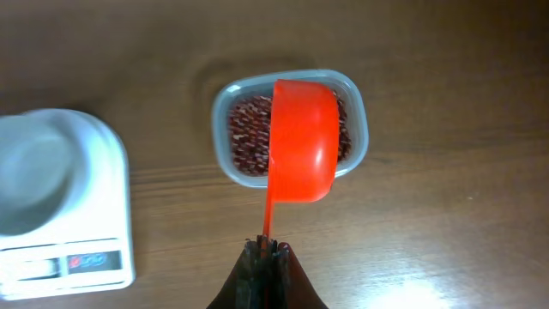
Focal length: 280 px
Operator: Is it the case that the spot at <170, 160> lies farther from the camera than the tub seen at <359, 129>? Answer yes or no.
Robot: yes
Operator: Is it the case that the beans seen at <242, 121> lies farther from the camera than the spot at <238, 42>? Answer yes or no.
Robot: no
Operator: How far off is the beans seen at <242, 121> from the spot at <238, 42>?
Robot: Straight line: 13.3 centimetres.
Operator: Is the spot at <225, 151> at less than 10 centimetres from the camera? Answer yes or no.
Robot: no
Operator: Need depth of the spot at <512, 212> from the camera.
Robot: The spot at <512, 212> sits about 36.1 centimetres away.
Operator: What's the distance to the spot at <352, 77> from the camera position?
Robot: The camera is 37.9 centimetres from the spot at <352, 77>.
